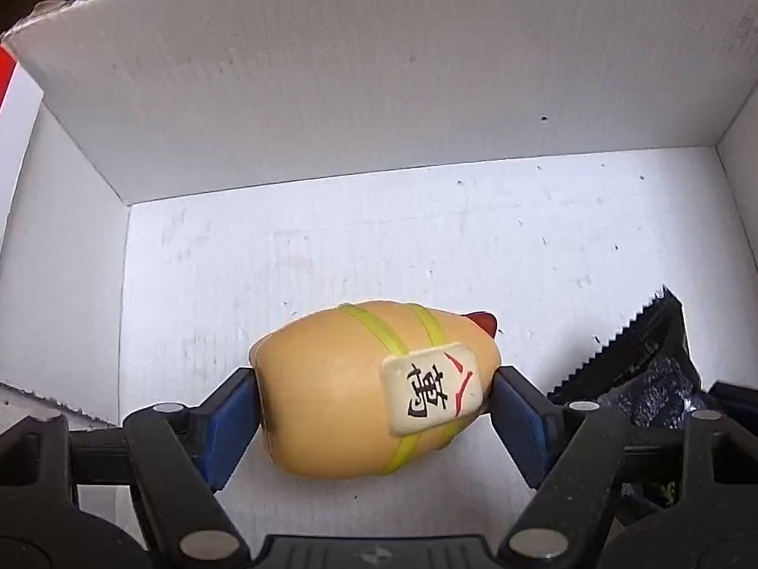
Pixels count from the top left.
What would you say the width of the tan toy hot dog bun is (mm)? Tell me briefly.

Probably around 60 millimetres.

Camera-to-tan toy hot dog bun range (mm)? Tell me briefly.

About 130 millimetres from the camera.

